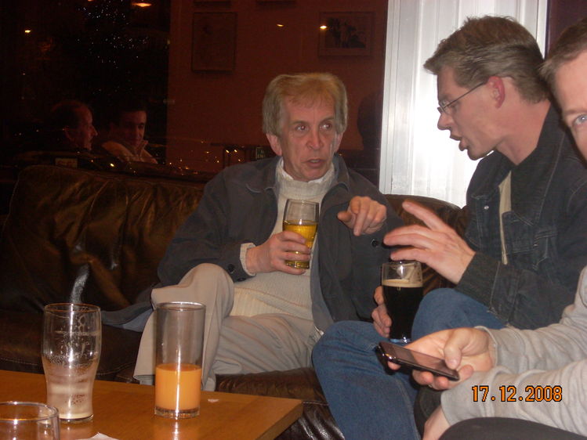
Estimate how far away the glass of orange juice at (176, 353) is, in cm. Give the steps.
Edges: (181, 301), (177, 419)
Physical size ≈ 16.9 cm
Size in pixels = √((181 − 177)² + (419 − 301)²) = 118 px
Focal length ≈ 1310 px
Depth = focal length × physical size ÷ size in pixels = 1310 × 16.9 ÷ 118 = 187.6 cm
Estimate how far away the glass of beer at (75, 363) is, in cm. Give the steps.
Edges: (74, 303), (66, 422)
Physical size ≈ 16.6 cm
Size in pixels = √((74 − 66)² + (422 − 303)²) = 119 px
Depth = focal length × physical size ÷ size in pixels = 1310 × 16.6 ÷ 119 = 182.7 cm
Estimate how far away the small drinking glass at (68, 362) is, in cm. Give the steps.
Edges: (74, 303), (66, 422)
Physical size ≈ 16.6 cm
Size in pixels = √((74 − 66)² + (422 − 303)²) = 119 px
Depth = focal length × physical size ÷ size in pixels = 1310 × 16.6 ÷ 119 = 182.7 cm
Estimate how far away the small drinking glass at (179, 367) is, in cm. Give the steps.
Edges: (181, 302), (177, 419)
Physical size ≈ 16.8 cm
Size in pixels = √((181 − 177)² + (419 − 302)²) = 117 px
Depth = focal length × physical size ÷ size in pixels = 1310 × 16.8 ÷ 117 = 188.1 cm
